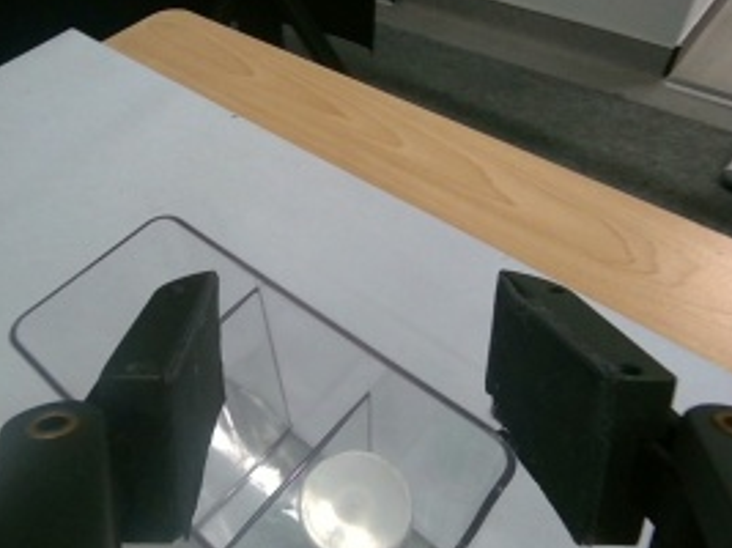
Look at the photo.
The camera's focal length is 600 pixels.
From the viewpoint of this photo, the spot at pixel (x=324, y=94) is 439 mm away.
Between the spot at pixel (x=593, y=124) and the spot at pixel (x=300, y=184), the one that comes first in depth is the spot at pixel (x=300, y=184).
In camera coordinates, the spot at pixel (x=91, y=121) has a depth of 388 mm.
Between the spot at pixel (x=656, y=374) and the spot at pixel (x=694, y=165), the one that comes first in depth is the spot at pixel (x=656, y=374).
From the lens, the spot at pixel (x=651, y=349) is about 271 mm away.
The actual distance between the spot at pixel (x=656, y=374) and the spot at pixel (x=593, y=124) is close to 1490 mm.
